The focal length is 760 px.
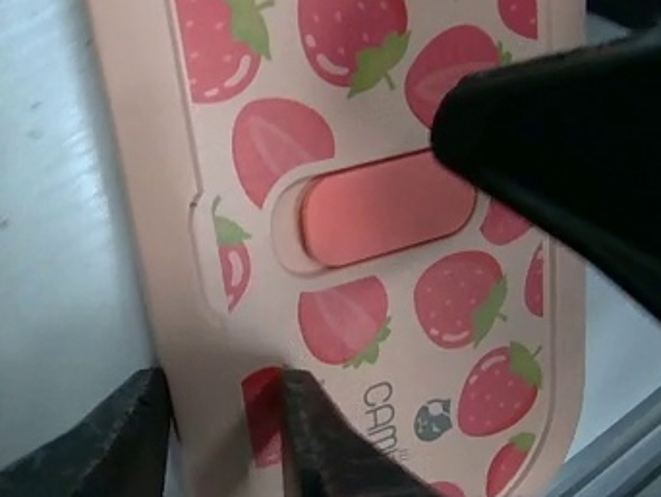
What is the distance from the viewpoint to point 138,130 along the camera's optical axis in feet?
0.423

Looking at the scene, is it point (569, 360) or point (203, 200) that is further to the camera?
point (569, 360)

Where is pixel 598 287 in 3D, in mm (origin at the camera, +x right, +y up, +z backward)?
(68, -10, -201)

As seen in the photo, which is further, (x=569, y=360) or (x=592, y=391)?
(x=592, y=391)

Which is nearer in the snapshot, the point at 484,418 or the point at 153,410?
the point at 153,410

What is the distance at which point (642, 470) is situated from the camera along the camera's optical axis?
9.16 inches

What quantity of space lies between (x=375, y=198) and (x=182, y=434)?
0.195 feet

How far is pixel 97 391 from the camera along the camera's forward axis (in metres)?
0.122

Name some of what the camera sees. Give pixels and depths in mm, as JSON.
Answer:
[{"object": "pink lid", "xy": [360, 45], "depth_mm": 144}]

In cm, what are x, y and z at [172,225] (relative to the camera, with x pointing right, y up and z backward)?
(-2.8, 0.4, -13.4)

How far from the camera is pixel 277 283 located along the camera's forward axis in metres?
0.145

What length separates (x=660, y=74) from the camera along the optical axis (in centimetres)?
9.9

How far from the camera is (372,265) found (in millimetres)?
155

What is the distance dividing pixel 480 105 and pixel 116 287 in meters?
0.072

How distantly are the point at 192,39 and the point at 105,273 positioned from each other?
4.5 cm

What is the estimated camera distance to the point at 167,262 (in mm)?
136

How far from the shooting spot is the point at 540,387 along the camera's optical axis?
0.186 metres

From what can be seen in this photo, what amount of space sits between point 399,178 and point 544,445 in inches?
3.28
